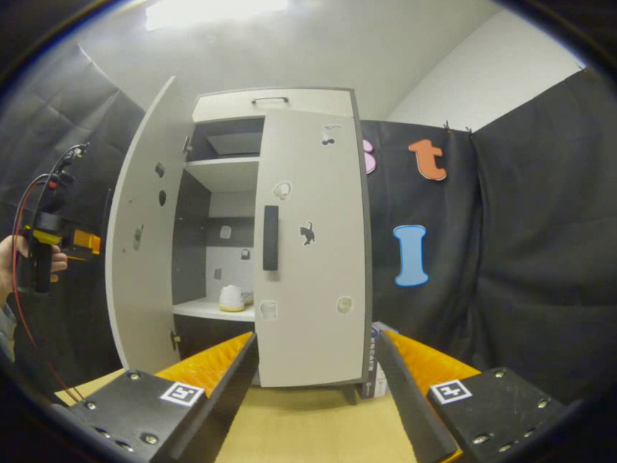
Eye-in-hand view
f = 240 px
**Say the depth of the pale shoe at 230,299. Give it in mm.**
Maybe 570 mm.

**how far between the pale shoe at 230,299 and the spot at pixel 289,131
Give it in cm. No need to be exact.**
approx 54 cm

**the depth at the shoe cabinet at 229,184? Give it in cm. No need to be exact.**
I'd estimate 80 cm.

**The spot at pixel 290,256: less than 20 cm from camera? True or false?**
false

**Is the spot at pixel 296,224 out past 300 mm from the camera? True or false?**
true

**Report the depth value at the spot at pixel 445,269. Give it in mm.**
Around 1024 mm.

